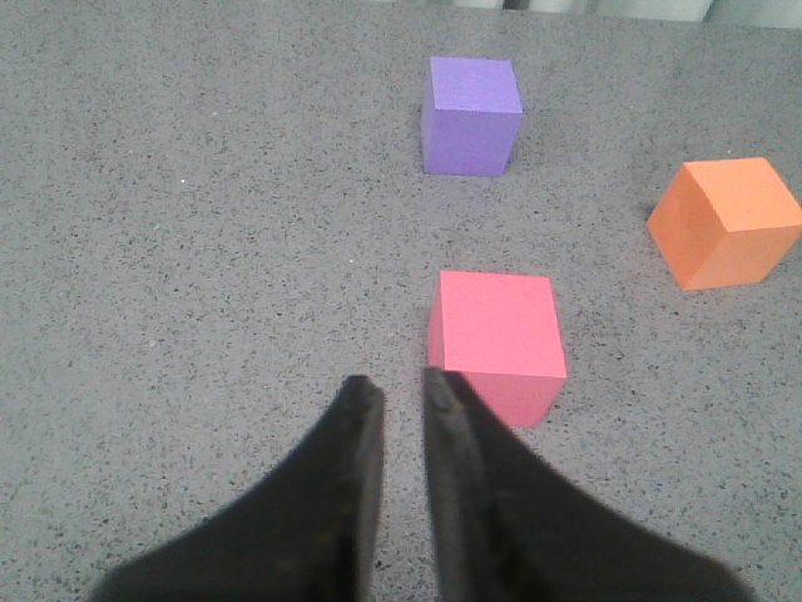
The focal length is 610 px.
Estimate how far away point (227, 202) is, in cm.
42.5
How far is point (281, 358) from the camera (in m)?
0.36
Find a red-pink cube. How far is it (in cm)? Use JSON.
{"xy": [494, 329], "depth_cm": 30.9}
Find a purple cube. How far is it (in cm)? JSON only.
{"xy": [471, 116], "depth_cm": 41.9}
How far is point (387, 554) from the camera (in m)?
0.30
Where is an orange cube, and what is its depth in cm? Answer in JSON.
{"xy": [724, 222], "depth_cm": 37.2}
